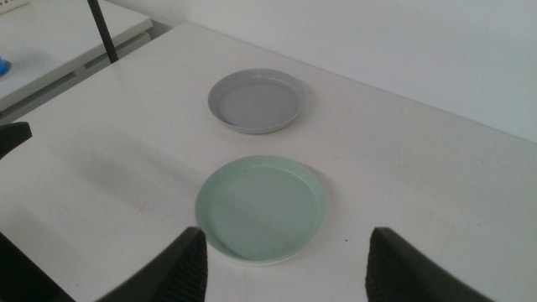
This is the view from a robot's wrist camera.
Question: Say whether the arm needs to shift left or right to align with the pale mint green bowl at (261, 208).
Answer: left

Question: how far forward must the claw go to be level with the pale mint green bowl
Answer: about 38.1cm

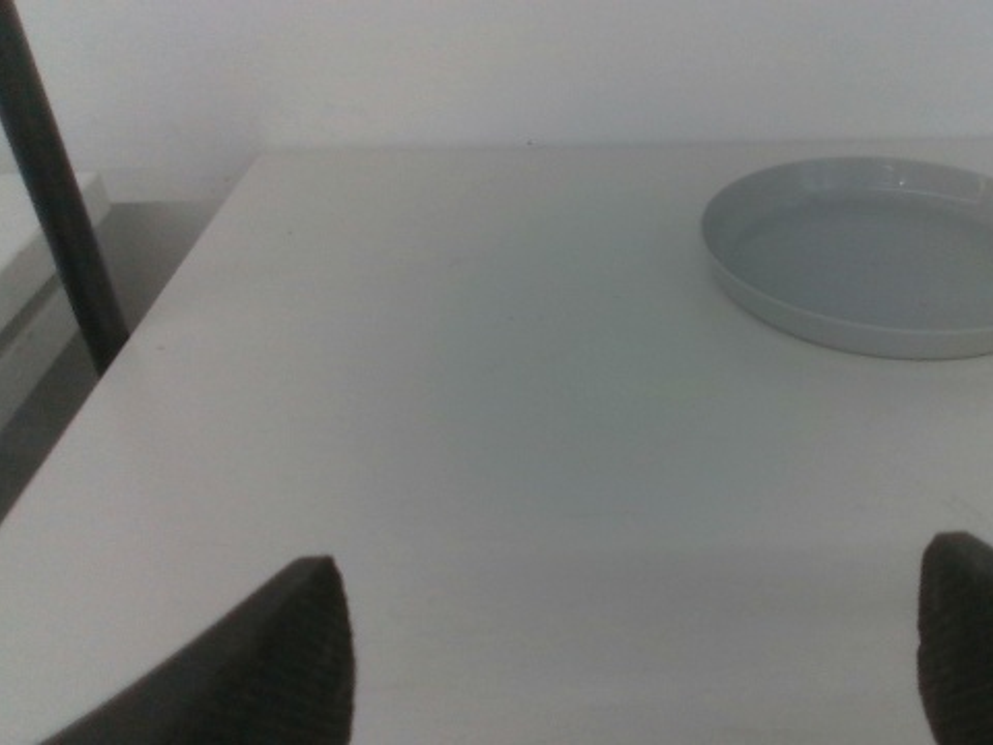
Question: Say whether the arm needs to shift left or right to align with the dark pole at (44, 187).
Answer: left

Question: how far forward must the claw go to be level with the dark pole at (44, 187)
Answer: about 30.3cm

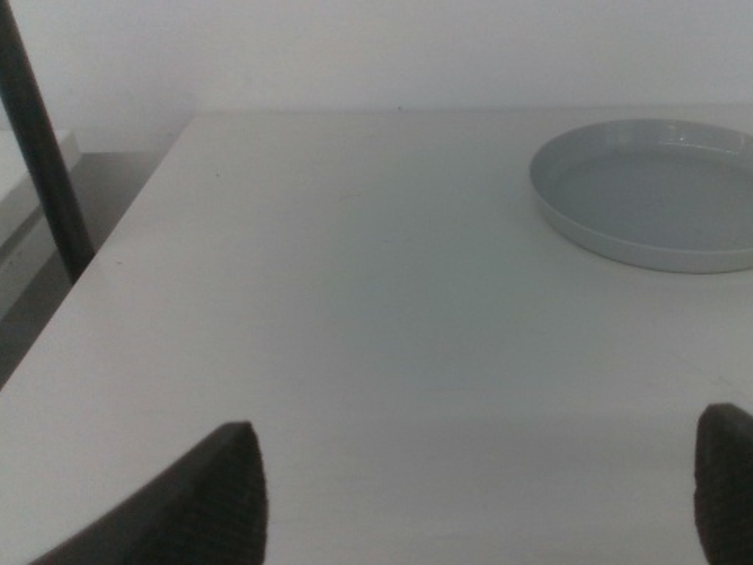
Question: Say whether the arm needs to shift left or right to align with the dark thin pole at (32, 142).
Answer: left

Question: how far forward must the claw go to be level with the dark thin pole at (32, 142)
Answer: about 30.4cm

